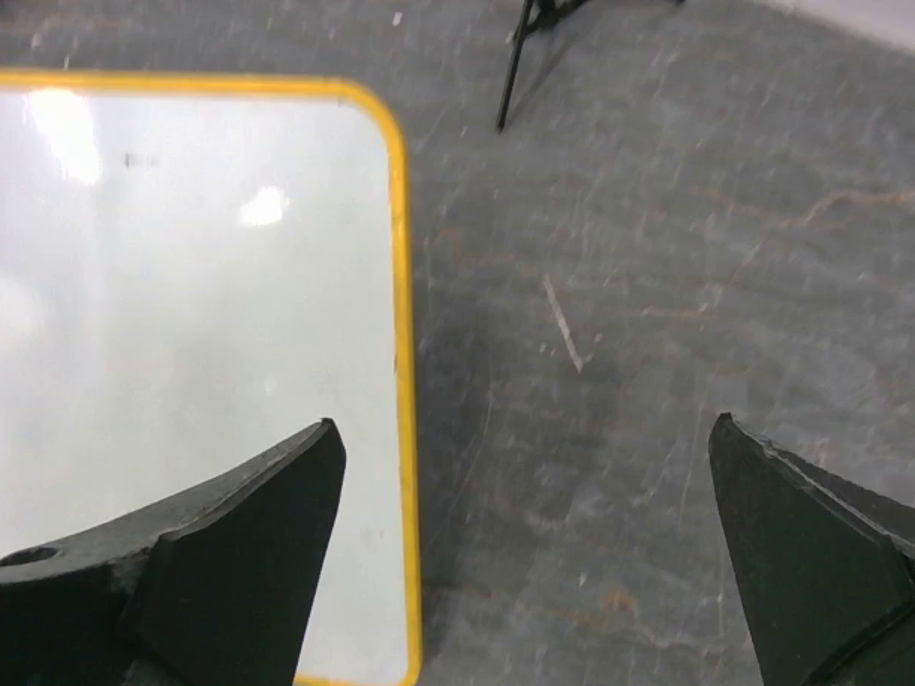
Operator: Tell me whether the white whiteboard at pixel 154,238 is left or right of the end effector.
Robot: Left
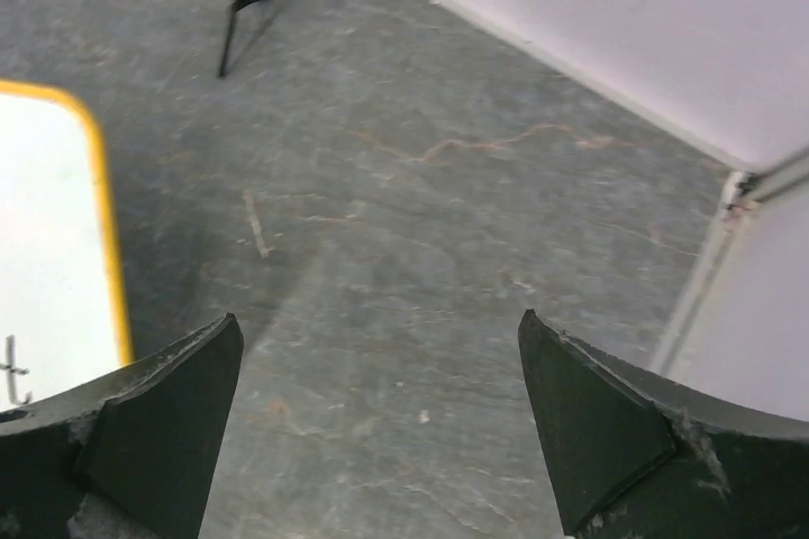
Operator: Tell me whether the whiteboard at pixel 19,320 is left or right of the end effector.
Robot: Left
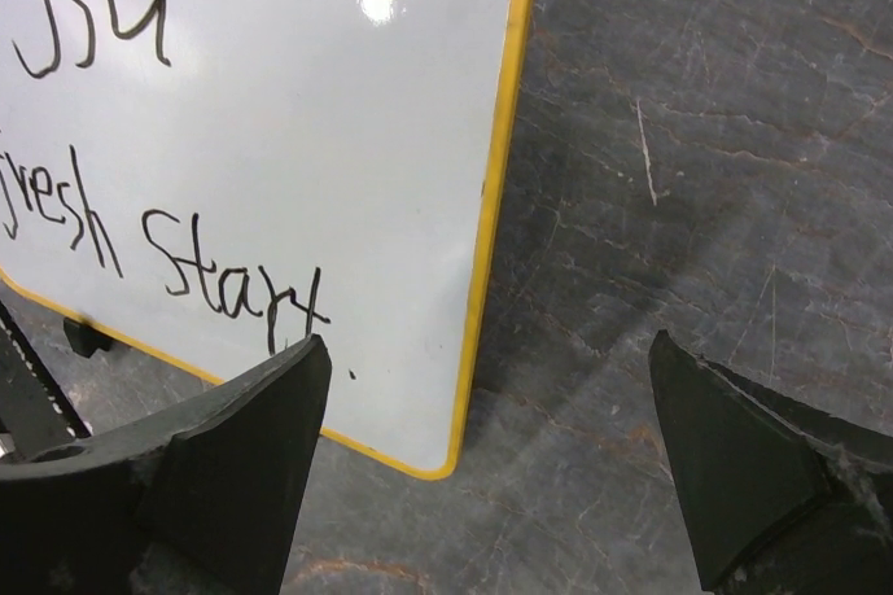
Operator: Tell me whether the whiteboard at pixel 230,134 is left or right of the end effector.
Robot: Left
